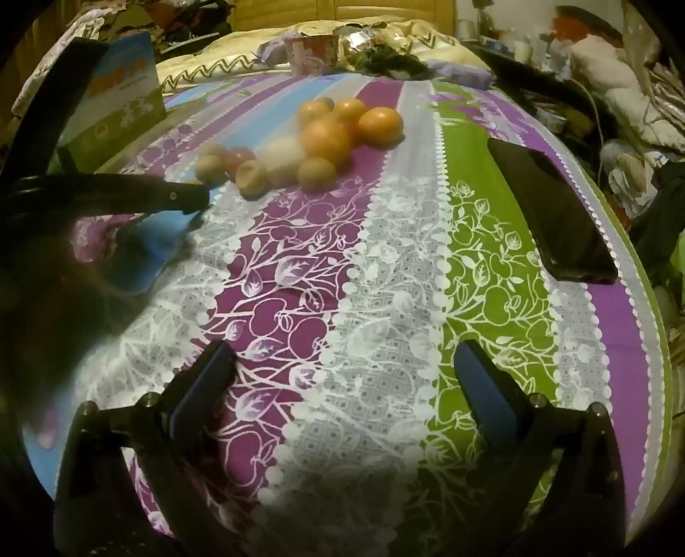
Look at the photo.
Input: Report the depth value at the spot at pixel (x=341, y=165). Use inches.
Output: approximately 7.1 inches
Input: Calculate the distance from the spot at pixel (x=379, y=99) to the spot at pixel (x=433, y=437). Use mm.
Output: approximately 365 millimeters
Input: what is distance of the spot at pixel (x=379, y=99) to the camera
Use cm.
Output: approximately 29.5 centimeters
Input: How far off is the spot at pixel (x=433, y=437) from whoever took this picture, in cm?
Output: approximately 7.8 centimeters
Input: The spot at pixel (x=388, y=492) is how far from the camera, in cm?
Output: approximately 6.6 centimeters
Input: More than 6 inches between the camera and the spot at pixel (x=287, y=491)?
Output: nope
